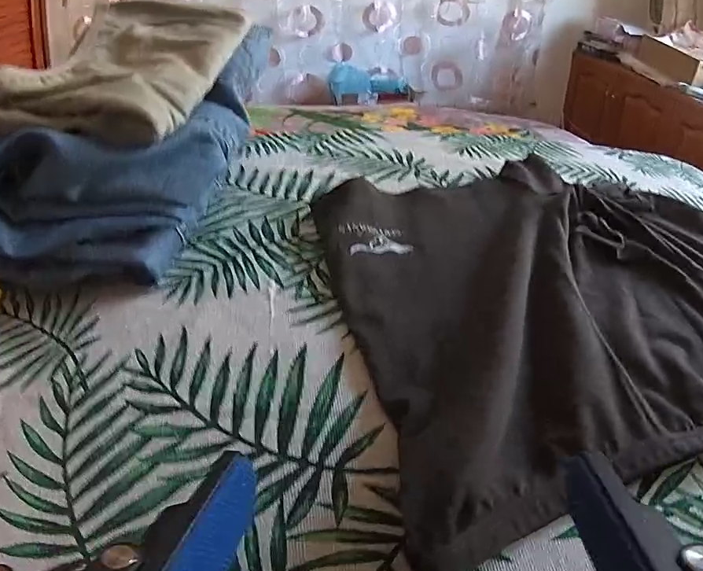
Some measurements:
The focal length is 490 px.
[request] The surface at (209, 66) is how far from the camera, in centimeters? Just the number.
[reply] 26.0
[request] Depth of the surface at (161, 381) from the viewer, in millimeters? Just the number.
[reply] 186
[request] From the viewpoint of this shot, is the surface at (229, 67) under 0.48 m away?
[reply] Yes
